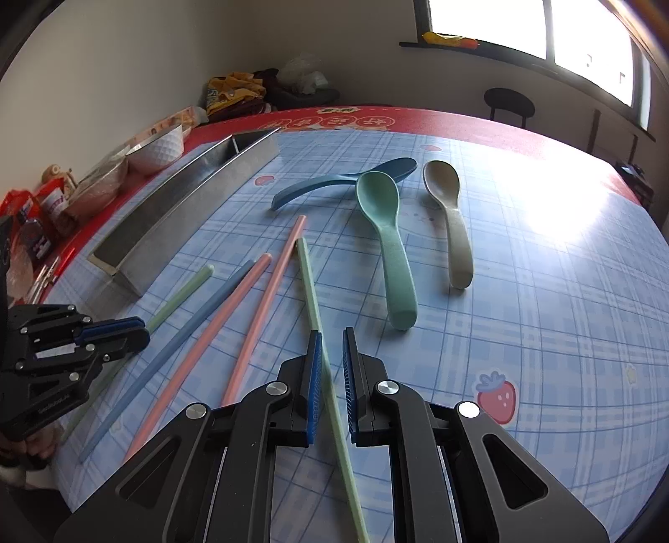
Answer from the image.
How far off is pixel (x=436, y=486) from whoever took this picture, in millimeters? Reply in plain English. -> The camera sees pixel (x=436, y=486) at a depth of 39mm.
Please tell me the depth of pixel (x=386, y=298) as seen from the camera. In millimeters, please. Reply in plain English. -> The z-distance from the camera to pixel (x=386, y=298) is 140mm.
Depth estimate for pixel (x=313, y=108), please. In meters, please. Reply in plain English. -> The distance from the camera to pixel (x=313, y=108) is 0.536m.
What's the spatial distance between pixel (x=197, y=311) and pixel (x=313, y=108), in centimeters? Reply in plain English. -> The distance separating pixel (x=197, y=311) and pixel (x=313, y=108) is roughly 57.8cm.
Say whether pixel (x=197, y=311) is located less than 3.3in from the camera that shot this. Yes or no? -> No
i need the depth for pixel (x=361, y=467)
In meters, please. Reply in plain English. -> The camera is separated from pixel (x=361, y=467) by 0.094m.
